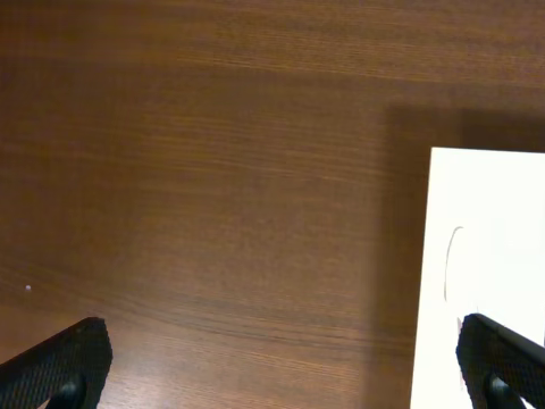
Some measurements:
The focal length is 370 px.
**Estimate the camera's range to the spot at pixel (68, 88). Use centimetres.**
40.5 cm.

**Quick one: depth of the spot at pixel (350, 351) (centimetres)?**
35.1 cm.

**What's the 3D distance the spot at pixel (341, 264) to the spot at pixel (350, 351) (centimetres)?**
8.5 cm.

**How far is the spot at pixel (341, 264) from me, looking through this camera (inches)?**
13.9 in.

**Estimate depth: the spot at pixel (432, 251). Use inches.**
11.6 in.

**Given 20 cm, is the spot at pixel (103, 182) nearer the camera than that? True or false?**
False.

